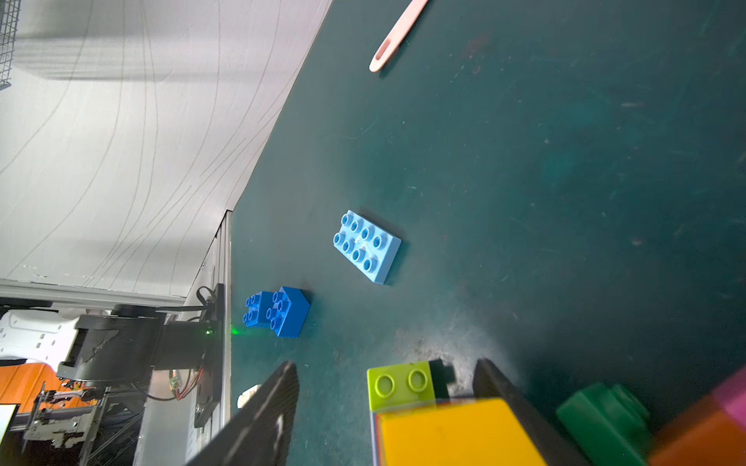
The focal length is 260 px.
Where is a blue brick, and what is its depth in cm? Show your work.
Location: (369, 246)
Endpoints: (354, 264), (377, 225)
Size in pixels = √((377 − 354)² + (264 − 225)²) = 45 px
Real size ≈ 3.1 cm
Depth = focal length × real size / size in pixels = 260 × 3.1 / 45 = 17.9 cm
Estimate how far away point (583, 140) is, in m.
0.12
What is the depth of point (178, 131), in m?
0.52
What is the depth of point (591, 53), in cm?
12.8
